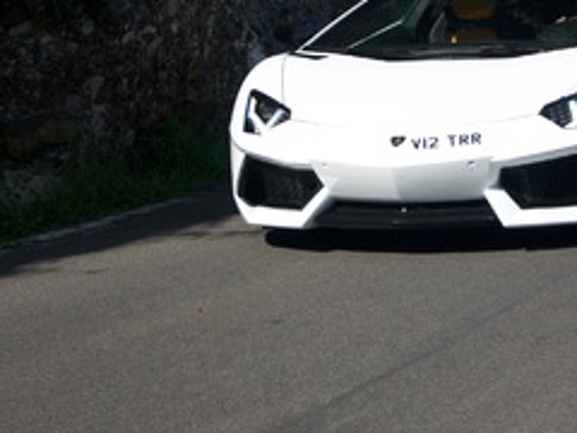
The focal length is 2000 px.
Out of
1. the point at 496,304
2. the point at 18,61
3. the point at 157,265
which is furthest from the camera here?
the point at 18,61

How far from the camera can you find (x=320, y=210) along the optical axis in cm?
915

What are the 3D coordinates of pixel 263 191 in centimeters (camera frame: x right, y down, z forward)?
(-12, -12, 939)

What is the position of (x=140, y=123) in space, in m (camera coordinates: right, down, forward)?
(-0.96, -0.61, 13.14)

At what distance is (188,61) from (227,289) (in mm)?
5296

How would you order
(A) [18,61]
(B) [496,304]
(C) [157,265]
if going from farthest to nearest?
1. (A) [18,61]
2. (C) [157,265]
3. (B) [496,304]

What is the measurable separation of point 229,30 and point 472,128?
227 inches

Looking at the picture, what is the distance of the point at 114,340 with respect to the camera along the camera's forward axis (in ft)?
25.4

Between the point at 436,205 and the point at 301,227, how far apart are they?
2.21 feet

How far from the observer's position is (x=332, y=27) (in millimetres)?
10402

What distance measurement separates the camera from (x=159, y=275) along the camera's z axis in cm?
918

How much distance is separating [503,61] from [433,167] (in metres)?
1.01

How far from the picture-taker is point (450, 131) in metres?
8.93

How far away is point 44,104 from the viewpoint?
40.8 ft

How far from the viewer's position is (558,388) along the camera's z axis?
259 inches

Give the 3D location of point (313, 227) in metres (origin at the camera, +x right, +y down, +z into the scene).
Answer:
(0.12, 0.05, 9.27)

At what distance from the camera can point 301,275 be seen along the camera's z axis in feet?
29.1

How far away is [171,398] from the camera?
22.0 ft

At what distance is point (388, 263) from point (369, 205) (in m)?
0.28

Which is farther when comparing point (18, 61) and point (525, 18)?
point (18, 61)

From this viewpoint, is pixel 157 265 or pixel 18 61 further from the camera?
pixel 18 61

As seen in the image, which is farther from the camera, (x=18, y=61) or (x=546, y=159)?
(x=18, y=61)

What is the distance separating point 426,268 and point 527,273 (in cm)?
50
